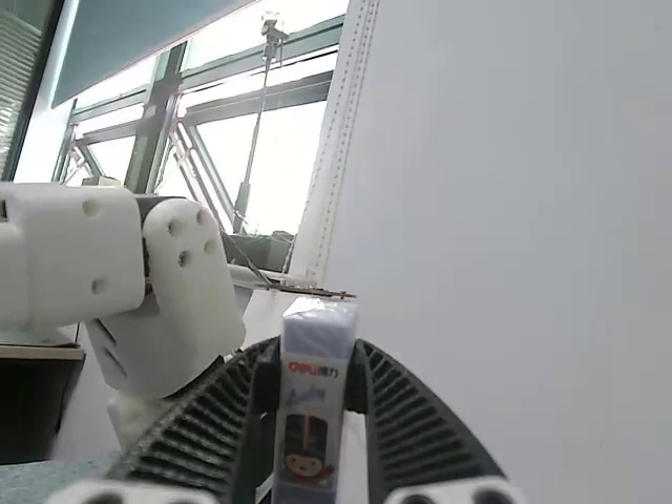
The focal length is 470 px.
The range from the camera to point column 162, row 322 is 0.147 meters.
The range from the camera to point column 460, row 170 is 0.539 meters.
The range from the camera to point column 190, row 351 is 0.149 meters.
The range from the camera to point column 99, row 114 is 1.748 meters.
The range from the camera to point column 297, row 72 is 0.983 meters.
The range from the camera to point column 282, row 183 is 0.937 meters.
